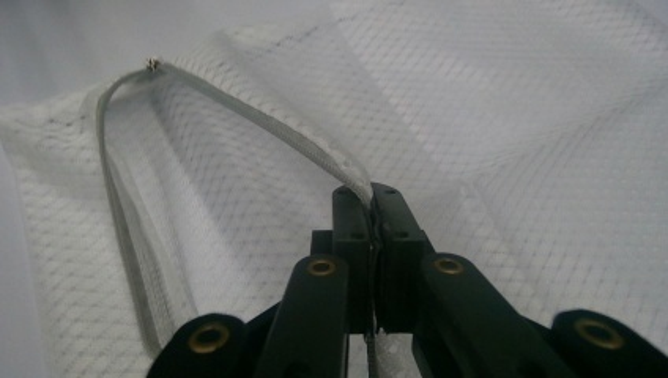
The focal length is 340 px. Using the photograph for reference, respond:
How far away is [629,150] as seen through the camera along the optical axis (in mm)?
186

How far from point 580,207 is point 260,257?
0.522ft

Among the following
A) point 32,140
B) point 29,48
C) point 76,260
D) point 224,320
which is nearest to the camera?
point 224,320

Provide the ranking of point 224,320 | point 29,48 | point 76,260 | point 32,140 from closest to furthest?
1. point 224,320
2. point 76,260
3. point 32,140
4. point 29,48

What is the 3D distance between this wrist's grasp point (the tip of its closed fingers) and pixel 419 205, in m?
0.063

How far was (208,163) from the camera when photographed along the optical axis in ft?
0.545

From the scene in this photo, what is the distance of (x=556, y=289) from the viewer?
0.155 meters

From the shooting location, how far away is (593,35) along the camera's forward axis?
0.716ft

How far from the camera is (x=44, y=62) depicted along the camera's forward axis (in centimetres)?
19.3

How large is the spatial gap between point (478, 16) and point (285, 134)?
0.538 feet

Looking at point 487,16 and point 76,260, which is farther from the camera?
point 487,16

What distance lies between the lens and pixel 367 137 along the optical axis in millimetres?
180

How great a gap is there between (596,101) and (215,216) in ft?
0.724

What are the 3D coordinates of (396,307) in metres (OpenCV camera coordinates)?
(0.014, 0.027, 0.078)

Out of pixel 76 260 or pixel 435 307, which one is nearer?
pixel 435 307

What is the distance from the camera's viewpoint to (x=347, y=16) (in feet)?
0.710

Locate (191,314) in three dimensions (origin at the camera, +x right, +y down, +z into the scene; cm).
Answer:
(-5.5, 4.9, 13.3)

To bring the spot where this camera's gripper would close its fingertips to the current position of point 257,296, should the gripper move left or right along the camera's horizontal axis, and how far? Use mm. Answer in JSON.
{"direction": "left", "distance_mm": 40}

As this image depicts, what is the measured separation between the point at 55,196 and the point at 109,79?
69 millimetres

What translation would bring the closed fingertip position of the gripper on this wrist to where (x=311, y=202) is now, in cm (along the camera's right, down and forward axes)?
(-1.9, 0.0, 4.8)

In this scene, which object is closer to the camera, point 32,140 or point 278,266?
point 278,266

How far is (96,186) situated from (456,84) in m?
0.196

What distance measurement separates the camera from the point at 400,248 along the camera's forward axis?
76 mm

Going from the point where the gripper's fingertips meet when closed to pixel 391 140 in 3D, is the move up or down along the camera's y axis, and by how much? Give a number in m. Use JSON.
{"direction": "up", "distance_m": 0.032}

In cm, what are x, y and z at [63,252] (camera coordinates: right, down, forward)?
(-11.3, 2.7, 14.3)

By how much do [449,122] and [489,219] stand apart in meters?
0.057

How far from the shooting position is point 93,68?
0.632 feet
